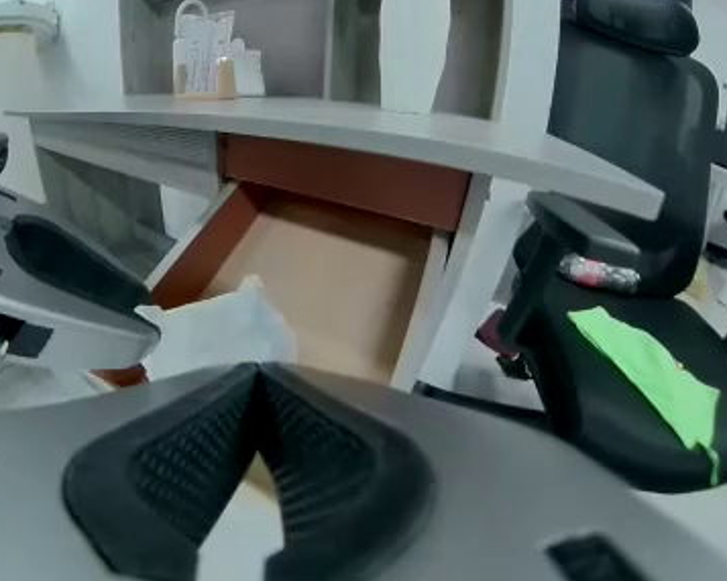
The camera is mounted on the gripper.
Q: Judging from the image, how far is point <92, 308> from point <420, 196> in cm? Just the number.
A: 20.4
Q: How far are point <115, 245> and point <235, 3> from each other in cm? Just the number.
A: 76.3
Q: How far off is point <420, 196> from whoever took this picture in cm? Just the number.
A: 20.9
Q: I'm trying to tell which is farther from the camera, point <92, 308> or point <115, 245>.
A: point <115, 245>
